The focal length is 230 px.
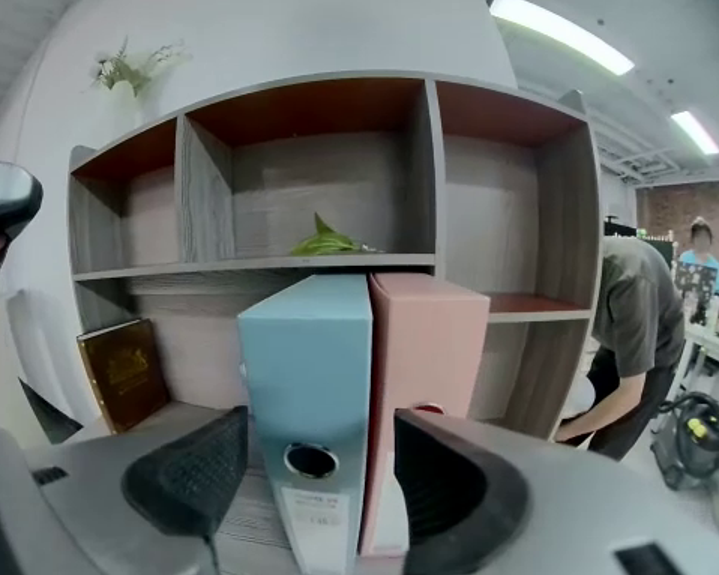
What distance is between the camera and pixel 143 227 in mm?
341

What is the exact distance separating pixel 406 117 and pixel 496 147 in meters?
0.175

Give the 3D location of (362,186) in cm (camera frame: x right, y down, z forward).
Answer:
(0.7, -16.1, 35.1)

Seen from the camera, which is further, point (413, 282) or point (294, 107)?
point (294, 107)

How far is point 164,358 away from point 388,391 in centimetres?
53.8

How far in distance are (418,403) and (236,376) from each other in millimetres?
412

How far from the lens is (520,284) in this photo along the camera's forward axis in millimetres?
380

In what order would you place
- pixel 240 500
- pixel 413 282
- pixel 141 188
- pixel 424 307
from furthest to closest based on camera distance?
pixel 141 188, pixel 240 500, pixel 413 282, pixel 424 307

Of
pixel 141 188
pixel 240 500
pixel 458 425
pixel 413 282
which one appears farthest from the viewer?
pixel 141 188

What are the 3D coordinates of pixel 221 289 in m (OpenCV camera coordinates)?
(-0.247, 0.000, 0.360)

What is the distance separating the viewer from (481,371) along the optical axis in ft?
1.333

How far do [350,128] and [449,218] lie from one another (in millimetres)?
212

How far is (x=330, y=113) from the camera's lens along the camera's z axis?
10.80 inches

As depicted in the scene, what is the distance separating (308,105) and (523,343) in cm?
53.2

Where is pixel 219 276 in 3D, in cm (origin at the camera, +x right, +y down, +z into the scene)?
(-24.5, -2.2, 35.3)

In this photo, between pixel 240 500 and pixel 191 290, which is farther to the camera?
pixel 191 290

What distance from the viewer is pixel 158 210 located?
33.9cm

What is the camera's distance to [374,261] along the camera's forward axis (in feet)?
0.777

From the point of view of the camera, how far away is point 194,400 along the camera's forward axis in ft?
1.338

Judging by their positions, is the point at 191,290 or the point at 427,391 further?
the point at 191,290

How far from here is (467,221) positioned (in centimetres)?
36.2

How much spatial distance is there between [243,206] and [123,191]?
328mm

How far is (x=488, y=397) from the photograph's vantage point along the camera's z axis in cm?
41.6
